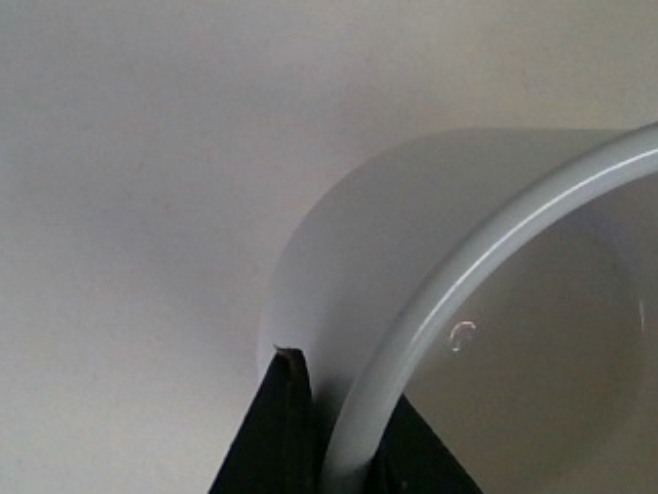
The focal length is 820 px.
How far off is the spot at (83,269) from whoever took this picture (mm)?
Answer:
198 millimetres
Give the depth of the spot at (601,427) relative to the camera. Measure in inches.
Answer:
6.9 inches
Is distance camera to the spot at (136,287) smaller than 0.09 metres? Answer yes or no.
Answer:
No
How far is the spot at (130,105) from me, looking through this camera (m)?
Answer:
0.200 metres
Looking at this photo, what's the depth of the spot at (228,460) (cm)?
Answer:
7.7 centimetres
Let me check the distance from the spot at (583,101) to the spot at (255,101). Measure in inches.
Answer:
3.3 inches
